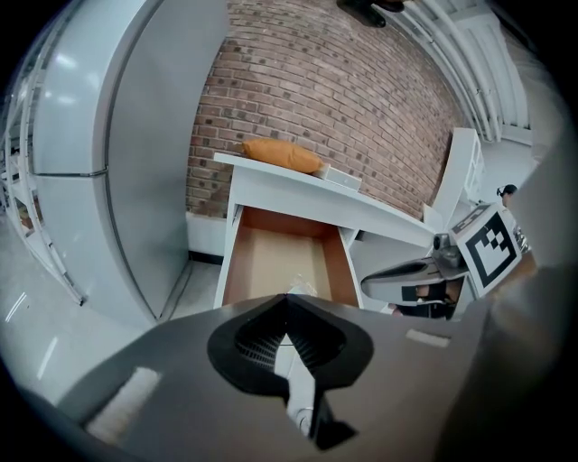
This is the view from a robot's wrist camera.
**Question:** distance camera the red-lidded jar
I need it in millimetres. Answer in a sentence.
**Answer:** I can't spot any red-lidded jar.

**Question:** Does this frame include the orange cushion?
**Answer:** yes

